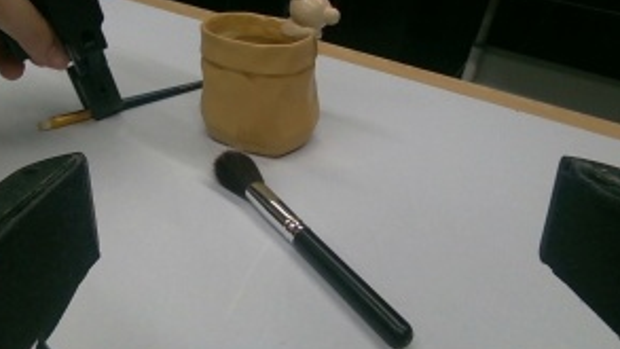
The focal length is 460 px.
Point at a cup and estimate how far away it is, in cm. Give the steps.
Location: (257, 62)
Endpoints: (204, 84), (314, 84)
Apparent size = 314 - 204 = 110 px
True size ≈ 7.3 cm
Depth = focal length * true size / apparent size = 460 * 7.3 / 110 = 30.5 cm
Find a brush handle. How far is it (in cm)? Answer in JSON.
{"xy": [381, 318], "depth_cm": 19.4}
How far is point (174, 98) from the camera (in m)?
0.382
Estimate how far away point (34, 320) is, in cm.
6.8
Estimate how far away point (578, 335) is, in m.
0.208
